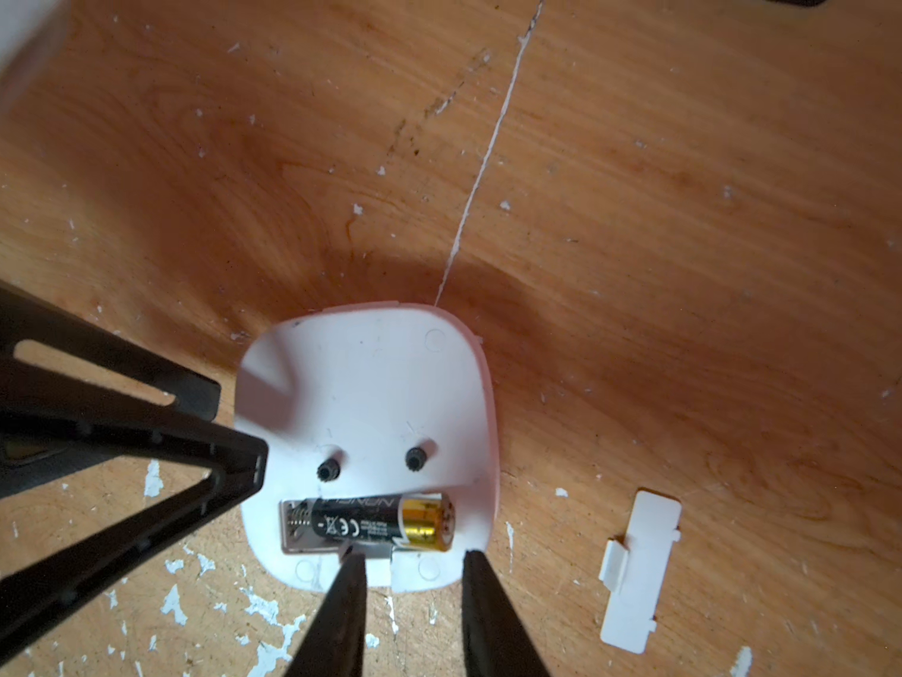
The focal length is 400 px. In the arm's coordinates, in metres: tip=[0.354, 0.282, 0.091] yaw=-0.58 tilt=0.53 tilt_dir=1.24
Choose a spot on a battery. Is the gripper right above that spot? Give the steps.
Battery: at (410, 521)
Where the gripper would land: (430, 535)
Offset right in the image ≈ -0.006 m
Offset up in the image ≈ 0.003 m
Image right, in the arm's axes = (cos(yaw), sin(yaw)) = (cos(-0.58), sin(-0.58)) = (0.836, -0.548)
Image up, in the arm's axes = (-sin(yaw), cos(yaw)) = (0.548, 0.836)
Move = offset right × image right + offset up × image up = -0.006 × (0.836, -0.548) + 0.003 × (0.548, 0.836) = (-0.003, 0.006) m
New position = tip + move = (0.354, 0.282) + (-0.003, 0.006) = (0.351, 0.288) m
Length of the move = √((-0.003)² + 0.006²) = 0.007 m
Lined up (within 0.02 m)? 0.007 < 0.02, so yes
